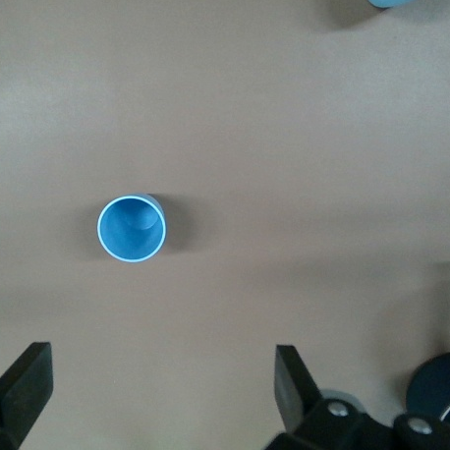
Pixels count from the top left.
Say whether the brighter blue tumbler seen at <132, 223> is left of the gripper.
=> yes
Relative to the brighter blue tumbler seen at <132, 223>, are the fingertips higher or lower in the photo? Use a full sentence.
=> In the photo, the fingertips appear lower than the brighter blue tumbler seen at <132, 223>.
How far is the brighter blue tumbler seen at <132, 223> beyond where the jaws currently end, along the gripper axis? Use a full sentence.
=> Measured along the approach axis, the fingertips are short of the brighter blue tumbler seen at <132, 223> by 380 mm.
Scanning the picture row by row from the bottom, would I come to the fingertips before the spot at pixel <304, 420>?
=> No.
